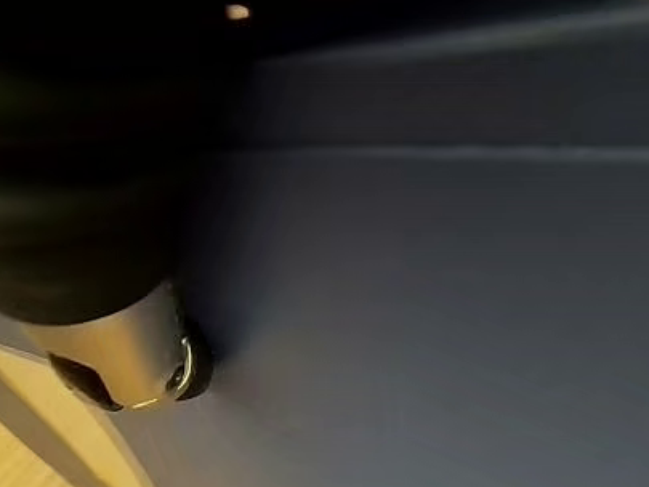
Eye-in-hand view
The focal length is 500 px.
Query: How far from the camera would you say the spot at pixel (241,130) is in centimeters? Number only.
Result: 9.2
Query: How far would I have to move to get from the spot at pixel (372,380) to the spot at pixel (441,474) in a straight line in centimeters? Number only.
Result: 2.9
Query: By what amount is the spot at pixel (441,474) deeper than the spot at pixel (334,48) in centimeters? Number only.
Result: 3.8
